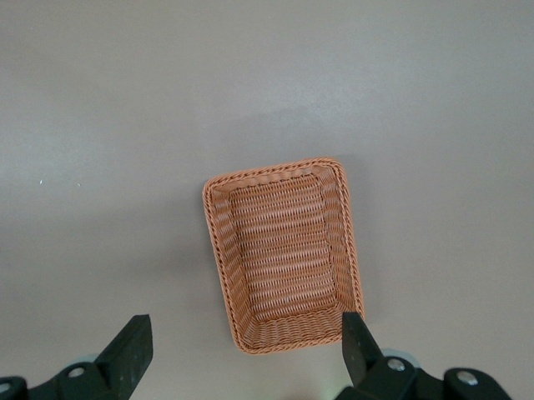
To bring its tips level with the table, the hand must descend 45 centimeters.
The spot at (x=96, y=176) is 0 centimeters above the table.
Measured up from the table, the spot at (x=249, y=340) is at 4 centimeters.
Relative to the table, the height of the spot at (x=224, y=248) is 4 centimeters.
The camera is 60 centimeters above the table.
